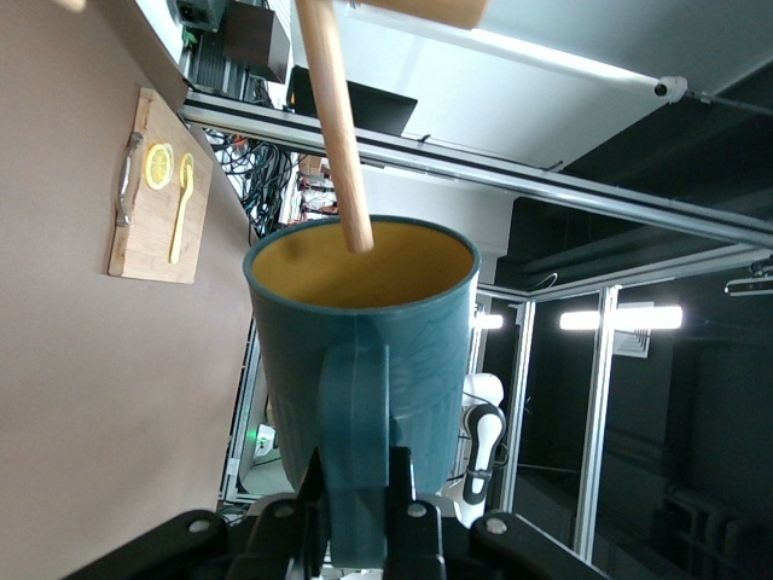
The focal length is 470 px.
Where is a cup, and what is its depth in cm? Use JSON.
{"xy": [364, 332], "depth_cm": 12.2}
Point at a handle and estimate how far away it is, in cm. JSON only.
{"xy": [339, 123], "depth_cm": 13.6}
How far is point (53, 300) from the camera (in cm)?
46.7
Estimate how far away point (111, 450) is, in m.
0.676
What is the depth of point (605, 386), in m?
1.362
